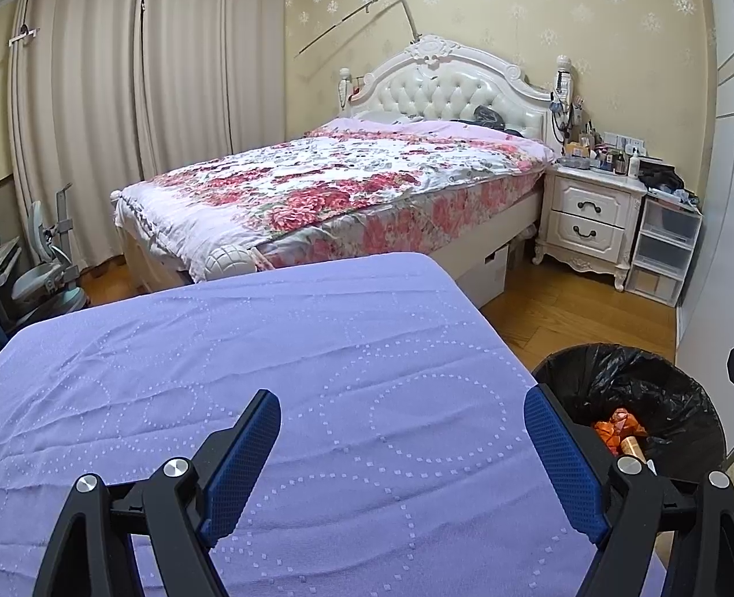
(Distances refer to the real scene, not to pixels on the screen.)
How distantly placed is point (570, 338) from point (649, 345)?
39.0cm

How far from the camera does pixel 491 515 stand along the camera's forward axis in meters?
0.177

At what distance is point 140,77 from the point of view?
1861 millimetres

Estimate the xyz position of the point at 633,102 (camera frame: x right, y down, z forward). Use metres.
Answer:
(1.458, -1.121, 1.336)

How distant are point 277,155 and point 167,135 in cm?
141.5

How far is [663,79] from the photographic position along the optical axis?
3.728 feet

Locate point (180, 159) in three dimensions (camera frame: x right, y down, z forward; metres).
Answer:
(-1.517, -1.099, 2.411)

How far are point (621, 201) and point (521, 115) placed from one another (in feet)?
2.785

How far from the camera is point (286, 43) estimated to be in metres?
2.684

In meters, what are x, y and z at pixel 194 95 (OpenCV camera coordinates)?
(-1.425, -1.609, 2.264)

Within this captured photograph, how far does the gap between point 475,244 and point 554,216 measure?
0.690 metres

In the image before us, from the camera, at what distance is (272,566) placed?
0.523 feet

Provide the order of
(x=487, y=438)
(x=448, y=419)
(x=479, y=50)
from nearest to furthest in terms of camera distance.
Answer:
(x=487, y=438)
(x=448, y=419)
(x=479, y=50)

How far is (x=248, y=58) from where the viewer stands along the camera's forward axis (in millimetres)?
2441

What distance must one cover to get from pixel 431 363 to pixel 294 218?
50.7 cm

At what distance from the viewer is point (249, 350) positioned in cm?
34.1

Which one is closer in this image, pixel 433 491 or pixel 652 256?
pixel 433 491

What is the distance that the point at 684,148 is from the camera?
122.5 centimetres

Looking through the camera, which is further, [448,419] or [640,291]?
[640,291]

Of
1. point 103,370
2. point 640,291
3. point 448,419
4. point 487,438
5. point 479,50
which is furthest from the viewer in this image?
point 479,50

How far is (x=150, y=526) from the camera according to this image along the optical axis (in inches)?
2.00

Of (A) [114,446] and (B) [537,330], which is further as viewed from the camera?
(B) [537,330]

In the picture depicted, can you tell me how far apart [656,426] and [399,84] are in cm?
262.6
